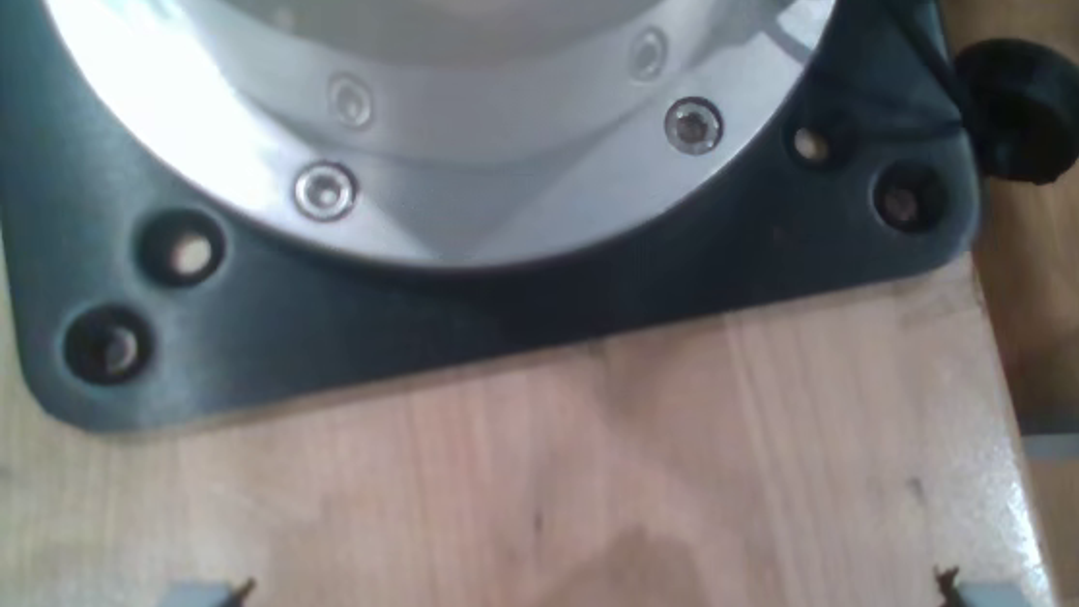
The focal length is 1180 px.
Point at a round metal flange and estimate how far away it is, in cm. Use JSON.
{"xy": [260, 128], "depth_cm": 13.5}
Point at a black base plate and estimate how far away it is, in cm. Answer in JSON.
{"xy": [285, 321], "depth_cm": 17.6}
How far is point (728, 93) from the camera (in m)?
0.145
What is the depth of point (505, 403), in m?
0.183
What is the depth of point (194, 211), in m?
0.167
